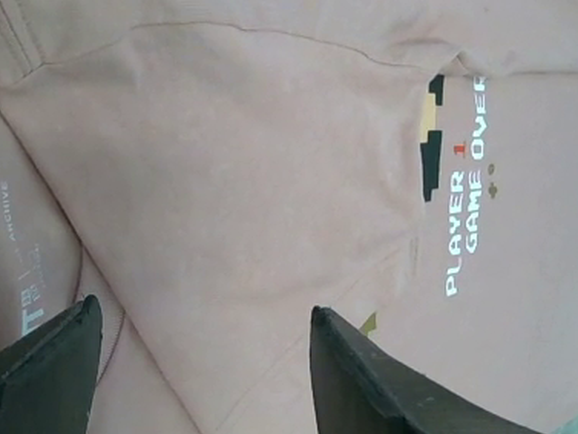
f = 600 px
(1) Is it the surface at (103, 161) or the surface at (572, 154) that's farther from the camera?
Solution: the surface at (572, 154)
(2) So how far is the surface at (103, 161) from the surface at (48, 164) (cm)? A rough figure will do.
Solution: 2 cm
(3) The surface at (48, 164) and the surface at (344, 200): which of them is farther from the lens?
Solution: the surface at (344, 200)
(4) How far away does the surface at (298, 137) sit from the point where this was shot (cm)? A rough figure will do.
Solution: 27 cm
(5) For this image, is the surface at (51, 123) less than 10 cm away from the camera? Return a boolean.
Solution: false
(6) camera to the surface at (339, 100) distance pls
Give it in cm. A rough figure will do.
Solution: 29 cm
